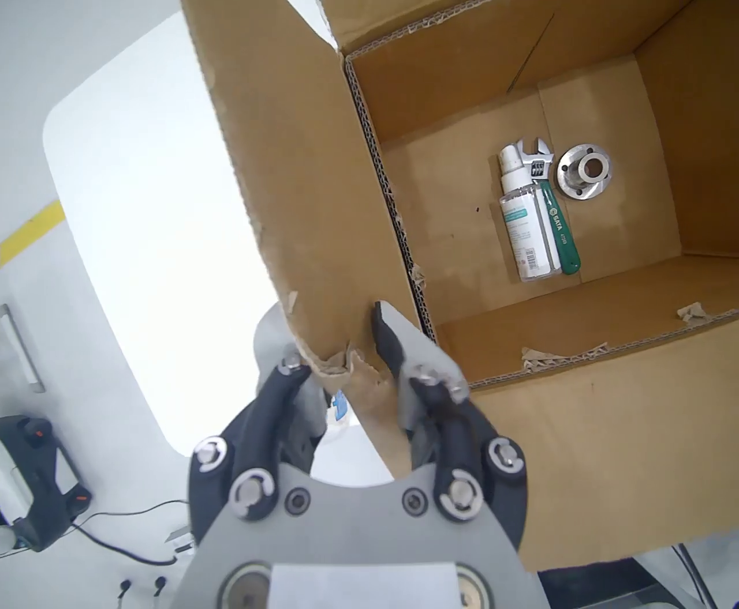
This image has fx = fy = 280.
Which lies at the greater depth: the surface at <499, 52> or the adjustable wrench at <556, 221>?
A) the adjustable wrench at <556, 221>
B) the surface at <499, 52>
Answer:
A
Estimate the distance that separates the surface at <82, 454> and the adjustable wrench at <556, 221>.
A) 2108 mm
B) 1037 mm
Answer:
A
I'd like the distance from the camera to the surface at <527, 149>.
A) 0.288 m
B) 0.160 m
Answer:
A
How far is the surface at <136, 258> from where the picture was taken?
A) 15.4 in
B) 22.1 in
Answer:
A
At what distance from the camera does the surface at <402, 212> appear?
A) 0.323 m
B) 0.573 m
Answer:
A
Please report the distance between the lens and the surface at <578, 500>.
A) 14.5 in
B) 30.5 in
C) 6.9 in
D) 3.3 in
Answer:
C
